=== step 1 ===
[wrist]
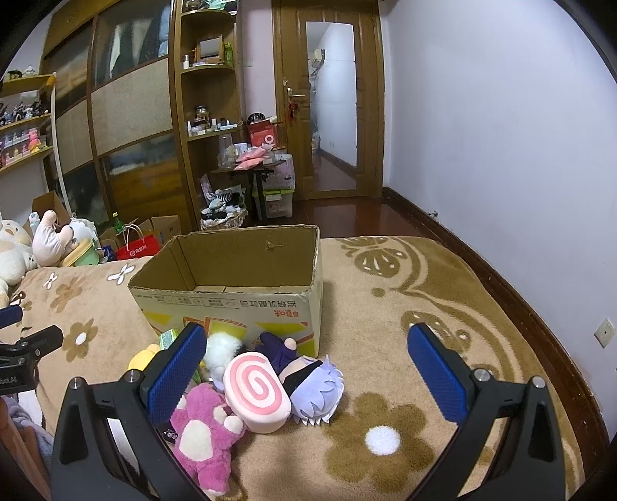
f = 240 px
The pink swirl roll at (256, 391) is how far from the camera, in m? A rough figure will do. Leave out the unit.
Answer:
0.19
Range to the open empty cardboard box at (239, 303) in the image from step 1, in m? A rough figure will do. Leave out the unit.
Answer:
0.23
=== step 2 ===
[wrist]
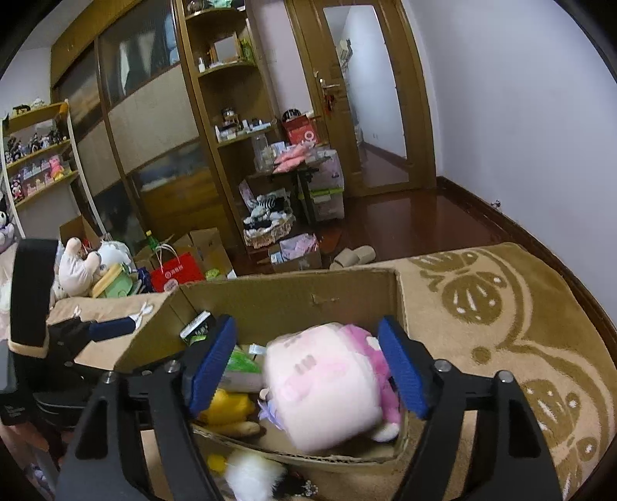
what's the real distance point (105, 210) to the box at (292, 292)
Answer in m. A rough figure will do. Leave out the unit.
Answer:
2.04
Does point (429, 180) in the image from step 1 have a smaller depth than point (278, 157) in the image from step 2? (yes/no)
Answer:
no
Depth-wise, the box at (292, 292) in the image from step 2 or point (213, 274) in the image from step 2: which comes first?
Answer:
box at (292, 292) in the image from step 2
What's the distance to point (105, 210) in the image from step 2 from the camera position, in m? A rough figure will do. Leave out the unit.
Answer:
1.38
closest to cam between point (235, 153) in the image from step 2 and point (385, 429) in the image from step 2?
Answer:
point (385, 429) in the image from step 2
